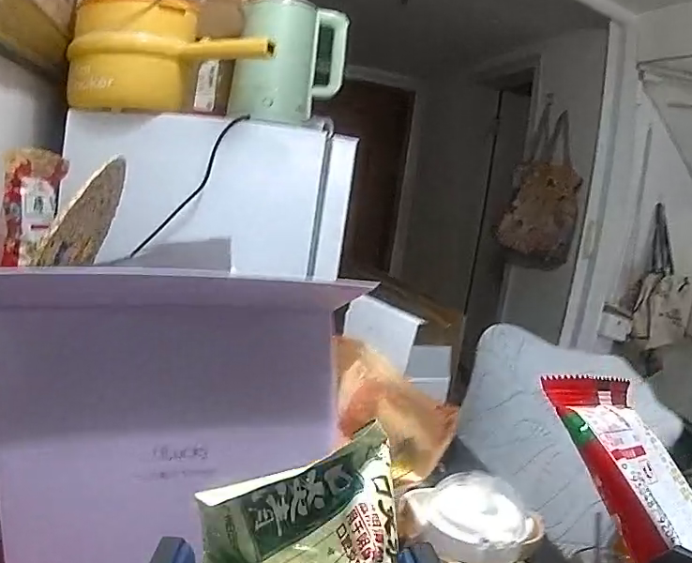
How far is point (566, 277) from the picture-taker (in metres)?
2.131

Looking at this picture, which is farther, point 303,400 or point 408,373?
point 408,373

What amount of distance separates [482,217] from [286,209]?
2.407 meters

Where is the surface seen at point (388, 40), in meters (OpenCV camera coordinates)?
(0.262, -1.383, 3.088)

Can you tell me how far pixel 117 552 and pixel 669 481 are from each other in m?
0.285

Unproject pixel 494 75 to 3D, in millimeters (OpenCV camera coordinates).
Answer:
(820, -1158, 2975)

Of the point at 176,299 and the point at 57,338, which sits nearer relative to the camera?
the point at 57,338

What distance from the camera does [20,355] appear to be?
0.284m

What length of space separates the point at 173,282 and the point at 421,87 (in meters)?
3.923

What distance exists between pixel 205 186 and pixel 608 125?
5.108 feet

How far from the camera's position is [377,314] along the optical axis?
0.911 meters

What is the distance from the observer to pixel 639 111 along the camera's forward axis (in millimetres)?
1894

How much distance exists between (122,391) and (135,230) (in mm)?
686

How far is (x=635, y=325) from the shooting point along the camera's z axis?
1.933 metres

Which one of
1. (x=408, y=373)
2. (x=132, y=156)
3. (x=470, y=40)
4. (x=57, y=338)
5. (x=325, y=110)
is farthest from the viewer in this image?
(x=325, y=110)

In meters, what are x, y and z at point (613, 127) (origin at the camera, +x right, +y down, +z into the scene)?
(0.958, -0.593, 1.877)

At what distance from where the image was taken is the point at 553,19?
2103mm

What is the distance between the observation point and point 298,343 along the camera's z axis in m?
0.377

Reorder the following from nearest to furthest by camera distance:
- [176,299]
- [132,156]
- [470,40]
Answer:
[176,299] → [132,156] → [470,40]

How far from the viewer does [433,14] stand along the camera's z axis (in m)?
2.470

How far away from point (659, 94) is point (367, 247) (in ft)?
8.010

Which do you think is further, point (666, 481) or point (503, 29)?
point (503, 29)

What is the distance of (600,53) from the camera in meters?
1.951
